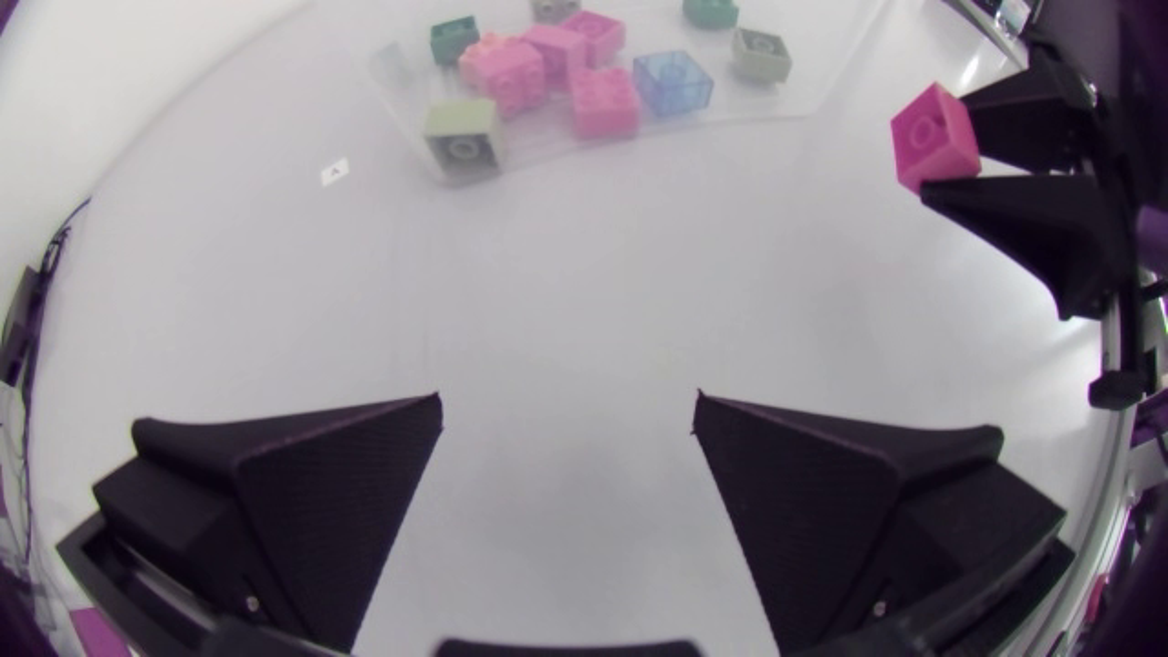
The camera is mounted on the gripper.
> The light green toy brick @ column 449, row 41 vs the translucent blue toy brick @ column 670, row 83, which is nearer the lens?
The translucent blue toy brick is in front.
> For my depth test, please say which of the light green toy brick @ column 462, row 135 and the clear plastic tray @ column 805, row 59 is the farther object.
The clear plastic tray sits farther back.
